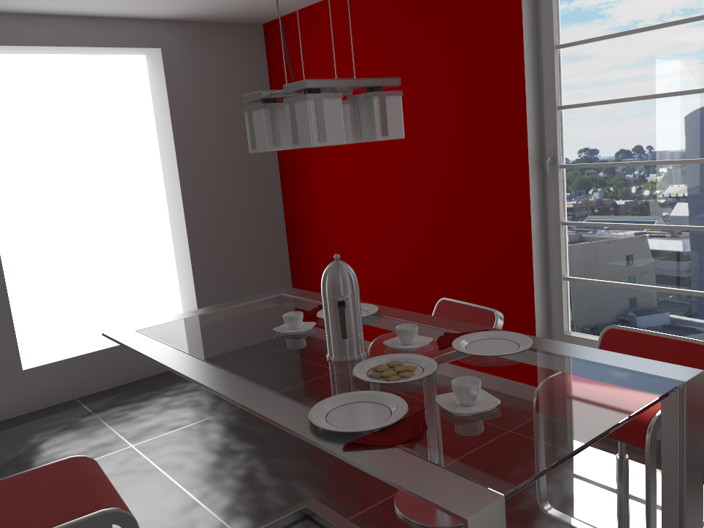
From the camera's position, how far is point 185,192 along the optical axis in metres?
4.94

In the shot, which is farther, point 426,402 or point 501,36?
point 501,36

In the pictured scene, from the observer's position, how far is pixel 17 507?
1.65 m

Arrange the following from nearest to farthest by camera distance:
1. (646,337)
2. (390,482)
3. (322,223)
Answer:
1. (390,482)
2. (646,337)
3. (322,223)

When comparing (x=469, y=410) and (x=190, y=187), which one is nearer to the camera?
(x=469, y=410)

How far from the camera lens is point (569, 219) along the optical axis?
3.53 meters

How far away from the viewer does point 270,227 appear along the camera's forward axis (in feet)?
17.8

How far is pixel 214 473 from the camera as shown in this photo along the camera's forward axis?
10.8 ft

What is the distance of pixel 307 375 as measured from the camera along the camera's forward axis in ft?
5.47

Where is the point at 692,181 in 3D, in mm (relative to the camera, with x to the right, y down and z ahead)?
(1568, -378, 3000)

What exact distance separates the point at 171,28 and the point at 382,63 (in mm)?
1671

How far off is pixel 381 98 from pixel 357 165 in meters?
3.01

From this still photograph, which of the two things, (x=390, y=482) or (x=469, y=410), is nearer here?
(x=390, y=482)

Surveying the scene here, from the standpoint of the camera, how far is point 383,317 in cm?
215

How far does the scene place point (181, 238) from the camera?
16.7 feet

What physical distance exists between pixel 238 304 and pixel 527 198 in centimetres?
182

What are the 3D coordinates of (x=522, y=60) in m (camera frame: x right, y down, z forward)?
(0.90, -1.08, 3.43)

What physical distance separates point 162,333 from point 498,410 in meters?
1.28

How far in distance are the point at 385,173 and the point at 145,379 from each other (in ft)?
7.71

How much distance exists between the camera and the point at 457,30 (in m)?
3.73

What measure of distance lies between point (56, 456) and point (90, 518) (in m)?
2.36

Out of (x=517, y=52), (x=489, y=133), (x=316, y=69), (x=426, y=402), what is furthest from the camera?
(x=316, y=69)

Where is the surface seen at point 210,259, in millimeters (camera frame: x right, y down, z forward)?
(-1123, -38, 5116)
